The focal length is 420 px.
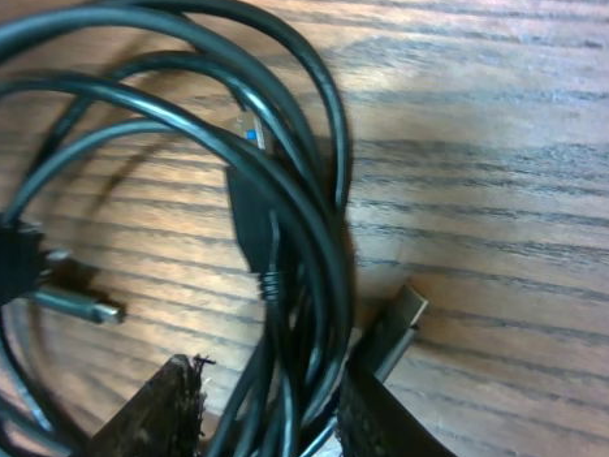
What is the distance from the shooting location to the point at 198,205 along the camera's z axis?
4.93 inches

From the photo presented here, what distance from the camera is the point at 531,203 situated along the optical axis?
0.10 meters

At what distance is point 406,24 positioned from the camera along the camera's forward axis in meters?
0.11

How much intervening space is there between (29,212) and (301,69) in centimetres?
10.7

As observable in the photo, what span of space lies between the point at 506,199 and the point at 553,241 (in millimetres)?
14

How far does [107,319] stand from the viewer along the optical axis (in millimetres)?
135

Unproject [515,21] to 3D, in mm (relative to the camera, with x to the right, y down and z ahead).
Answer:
(49, -48, 100)

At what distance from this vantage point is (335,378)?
0.368 feet

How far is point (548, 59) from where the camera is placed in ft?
0.33

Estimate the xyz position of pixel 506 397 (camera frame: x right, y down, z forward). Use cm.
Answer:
(5.0, 4.2, 10.8)

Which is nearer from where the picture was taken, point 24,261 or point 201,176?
point 24,261

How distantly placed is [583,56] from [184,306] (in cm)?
12.2

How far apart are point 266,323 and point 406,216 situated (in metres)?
0.05

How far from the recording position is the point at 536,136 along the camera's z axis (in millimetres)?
102

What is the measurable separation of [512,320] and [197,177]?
93mm

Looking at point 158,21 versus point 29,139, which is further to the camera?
point 29,139

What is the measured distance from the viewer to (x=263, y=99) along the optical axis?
0.347 ft

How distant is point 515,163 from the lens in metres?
0.10

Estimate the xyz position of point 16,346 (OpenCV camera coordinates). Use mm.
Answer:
(-108, 44, 150)

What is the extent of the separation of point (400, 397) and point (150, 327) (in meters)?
0.08

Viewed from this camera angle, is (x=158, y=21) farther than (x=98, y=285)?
No
